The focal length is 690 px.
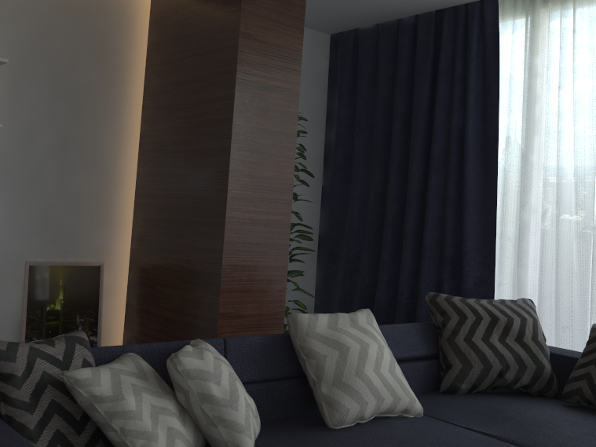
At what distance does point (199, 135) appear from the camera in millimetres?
3927

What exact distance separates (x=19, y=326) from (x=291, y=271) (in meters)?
1.69

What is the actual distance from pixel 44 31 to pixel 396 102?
2.39 meters

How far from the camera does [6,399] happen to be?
1.84m

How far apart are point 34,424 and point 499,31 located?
3658mm

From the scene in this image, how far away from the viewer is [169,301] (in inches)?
161

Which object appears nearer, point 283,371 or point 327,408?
point 327,408

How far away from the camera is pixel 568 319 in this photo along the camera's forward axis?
403cm

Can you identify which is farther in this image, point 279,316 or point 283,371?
point 279,316

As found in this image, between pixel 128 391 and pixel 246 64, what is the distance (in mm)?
2201

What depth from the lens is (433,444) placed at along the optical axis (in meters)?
2.44

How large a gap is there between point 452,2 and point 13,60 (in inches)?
110

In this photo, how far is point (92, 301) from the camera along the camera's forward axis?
14.6ft

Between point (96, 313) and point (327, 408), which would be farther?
point (96, 313)

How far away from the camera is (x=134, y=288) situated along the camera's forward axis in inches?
174

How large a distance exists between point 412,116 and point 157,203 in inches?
73.2

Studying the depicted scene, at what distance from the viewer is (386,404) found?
2670 millimetres

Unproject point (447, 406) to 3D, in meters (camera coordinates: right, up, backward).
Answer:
(0.63, -0.77, -2.98)

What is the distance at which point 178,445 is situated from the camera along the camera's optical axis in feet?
6.50

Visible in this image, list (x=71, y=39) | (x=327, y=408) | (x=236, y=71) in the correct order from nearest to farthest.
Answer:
(x=327, y=408) < (x=236, y=71) < (x=71, y=39)

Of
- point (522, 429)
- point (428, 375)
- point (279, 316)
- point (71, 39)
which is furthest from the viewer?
point (71, 39)

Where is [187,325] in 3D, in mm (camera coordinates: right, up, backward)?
(-617, -566, -3920)

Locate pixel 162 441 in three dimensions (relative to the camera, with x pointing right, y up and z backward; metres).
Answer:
(-0.37, -0.59, -1.95)
